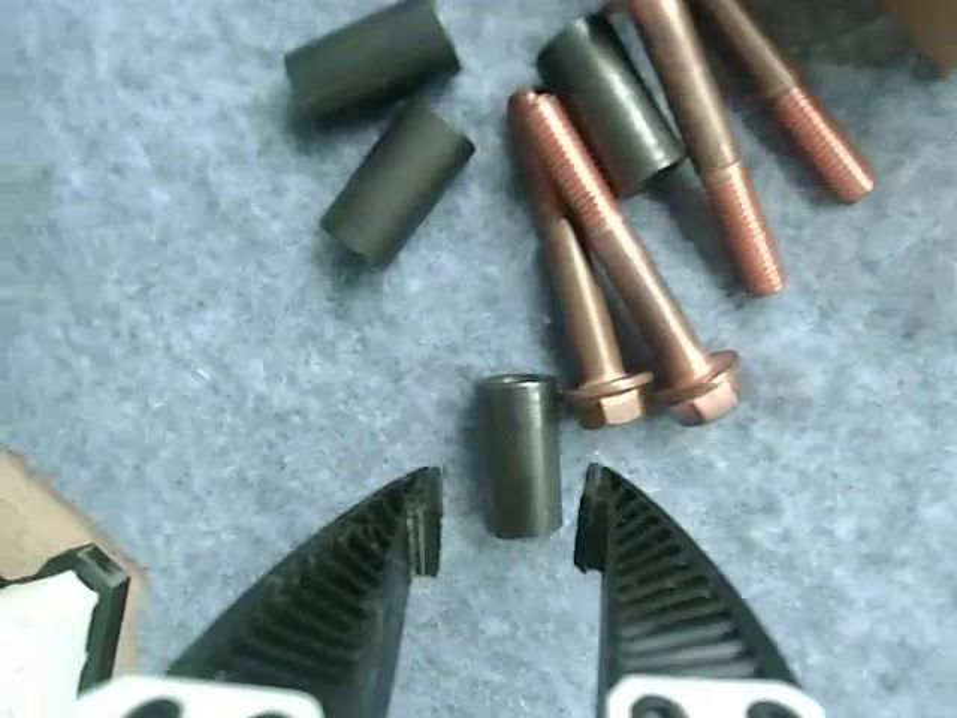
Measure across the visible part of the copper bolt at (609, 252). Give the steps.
Actual size ≈ 7.0 cm
Edges: (528, 135), (723, 414)
Size in pixels = √((723 − 528)² + (414 − 135)²) = 340 px
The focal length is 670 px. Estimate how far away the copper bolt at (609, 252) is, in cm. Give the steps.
Distance from the camera = focal length × actual size ÷ size in pixels = 670 × 7.0 ÷ 340 = 13.8 cm
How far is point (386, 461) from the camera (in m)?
0.158
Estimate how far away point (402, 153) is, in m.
0.137
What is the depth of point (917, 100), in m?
0.144
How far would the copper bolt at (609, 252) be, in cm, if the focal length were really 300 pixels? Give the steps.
Distance from the camera = focal length × actual size ÷ size in pixels = 300 × 7.0 ÷ 340 = 6.2 cm
